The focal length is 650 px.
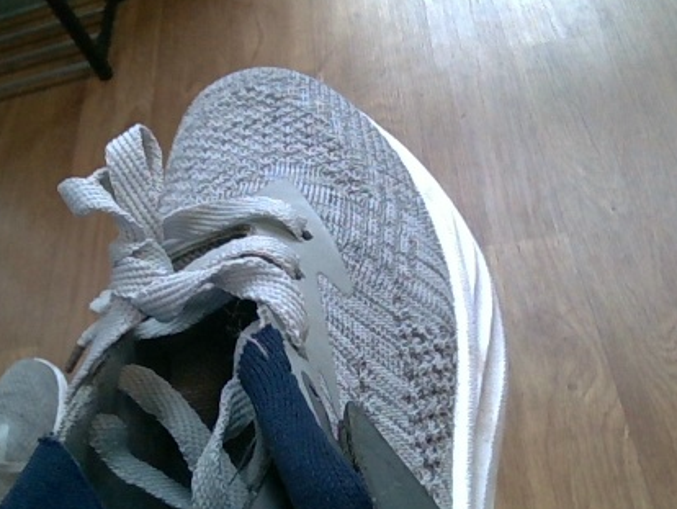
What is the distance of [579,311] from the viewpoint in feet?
1.92

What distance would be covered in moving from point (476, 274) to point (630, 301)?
1.569 feet

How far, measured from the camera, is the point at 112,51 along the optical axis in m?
0.93

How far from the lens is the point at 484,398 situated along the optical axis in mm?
141

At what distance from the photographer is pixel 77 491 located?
96 millimetres

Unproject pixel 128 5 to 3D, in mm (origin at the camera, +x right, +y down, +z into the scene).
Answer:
(-324, -384, 988)

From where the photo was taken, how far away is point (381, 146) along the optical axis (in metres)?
0.17

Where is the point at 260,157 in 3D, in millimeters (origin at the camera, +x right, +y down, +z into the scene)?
(-21, -25, 172)

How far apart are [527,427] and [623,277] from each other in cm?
16.4

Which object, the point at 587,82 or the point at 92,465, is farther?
the point at 587,82

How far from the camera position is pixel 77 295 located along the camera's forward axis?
70.9 centimetres

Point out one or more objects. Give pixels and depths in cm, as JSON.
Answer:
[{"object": "grey knit sneaker", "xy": [360, 252], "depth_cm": 14.7}]

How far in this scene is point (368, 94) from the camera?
76.0cm

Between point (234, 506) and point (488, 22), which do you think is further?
point (488, 22)

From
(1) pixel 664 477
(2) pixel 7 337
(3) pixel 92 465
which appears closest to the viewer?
(3) pixel 92 465

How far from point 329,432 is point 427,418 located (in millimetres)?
51

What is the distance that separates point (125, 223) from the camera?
0.404ft
